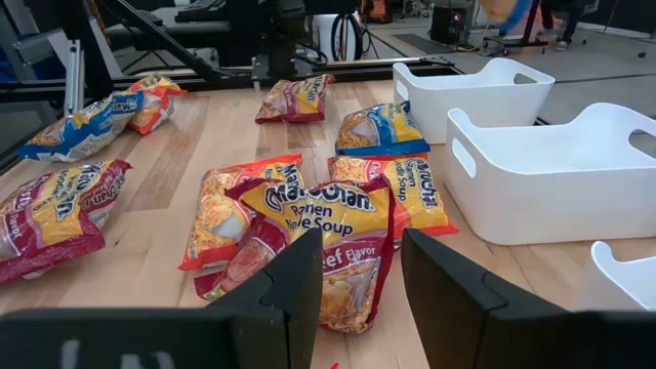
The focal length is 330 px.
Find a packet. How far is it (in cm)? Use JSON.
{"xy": [379, 131], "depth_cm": 40.3}
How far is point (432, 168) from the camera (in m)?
0.405
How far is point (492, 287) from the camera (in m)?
0.067
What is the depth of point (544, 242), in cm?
29.8
